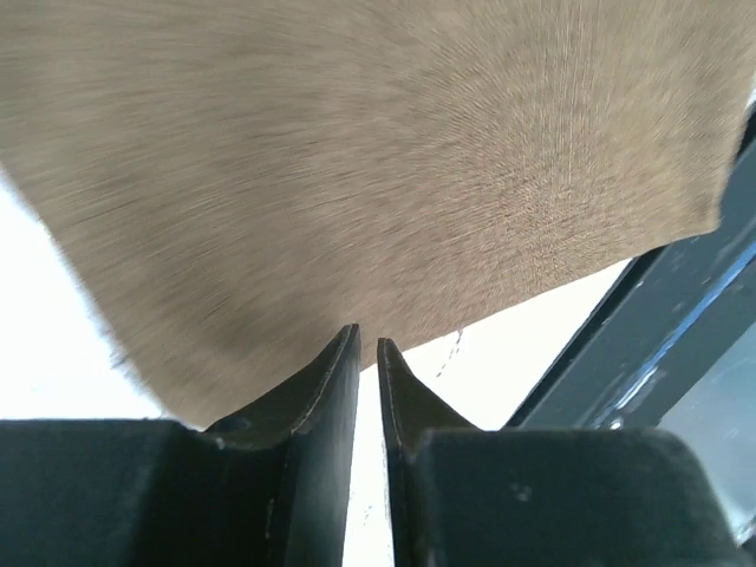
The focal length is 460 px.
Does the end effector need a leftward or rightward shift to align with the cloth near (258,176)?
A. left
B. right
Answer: A.
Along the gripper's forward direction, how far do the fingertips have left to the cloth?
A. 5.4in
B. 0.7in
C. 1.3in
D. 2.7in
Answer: C.
